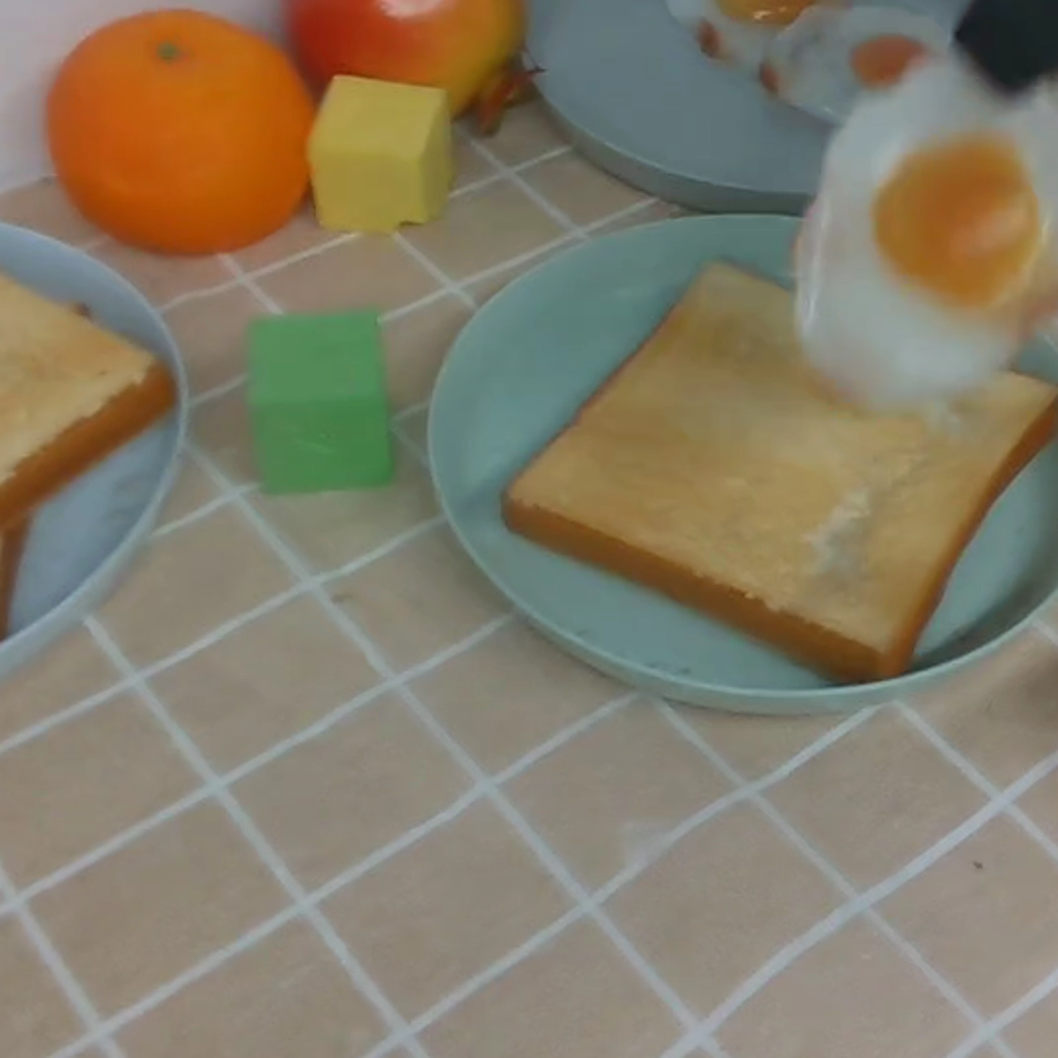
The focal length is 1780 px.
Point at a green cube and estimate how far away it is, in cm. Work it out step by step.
Pixel: (314, 377)
Endpoints: (309, 314), (325, 491)
Apparent size = √((325 − 309)² + (491 − 314)²) = 178 px
Actual size ≈ 4.9 cm
Distance from the camera = focal length × actual size / apparent size = 1780 × 4.9 / 178 = 49.0 cm
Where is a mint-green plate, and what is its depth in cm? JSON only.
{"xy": [543, 344], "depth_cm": 54.7}
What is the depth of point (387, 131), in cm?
55.7
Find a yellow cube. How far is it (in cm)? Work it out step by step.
Pixel: (385, 121)
Endpoints: (380, 81), (380, 229)
Apparent size = 229 − 81 = 148 px
Actual size ≈ 4.7 cm
Distance from the camera = focal length × actual size / apparent size = 1780 × 4.7 / 148 = 56.5 cm
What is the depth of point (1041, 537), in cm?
49.3
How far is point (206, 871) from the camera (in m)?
0.42
